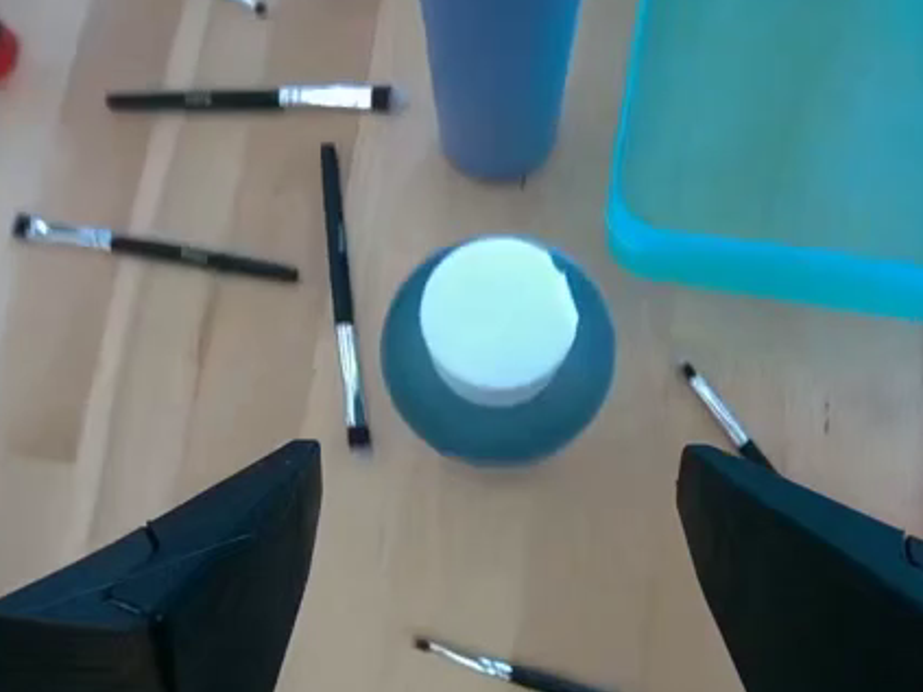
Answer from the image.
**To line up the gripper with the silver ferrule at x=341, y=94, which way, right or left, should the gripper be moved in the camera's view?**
Left

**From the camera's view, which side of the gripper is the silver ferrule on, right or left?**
Left

